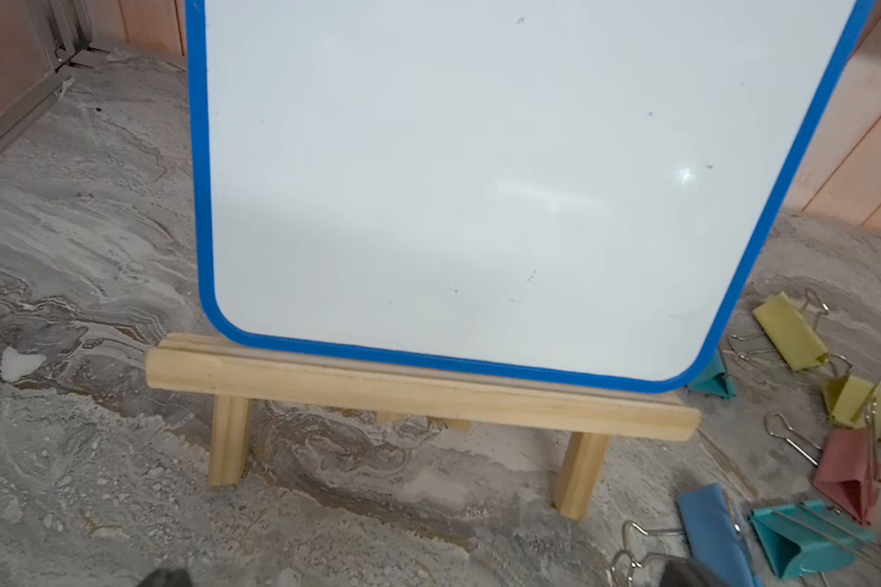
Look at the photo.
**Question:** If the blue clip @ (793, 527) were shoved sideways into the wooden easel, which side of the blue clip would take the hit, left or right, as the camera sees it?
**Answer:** left

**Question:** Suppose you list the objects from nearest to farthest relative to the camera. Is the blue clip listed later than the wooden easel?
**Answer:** yes

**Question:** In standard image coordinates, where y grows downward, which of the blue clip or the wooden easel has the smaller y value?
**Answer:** the wooden easel

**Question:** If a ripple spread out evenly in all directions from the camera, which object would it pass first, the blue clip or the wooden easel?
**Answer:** the wooden easel

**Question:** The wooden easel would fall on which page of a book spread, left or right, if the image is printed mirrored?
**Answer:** right

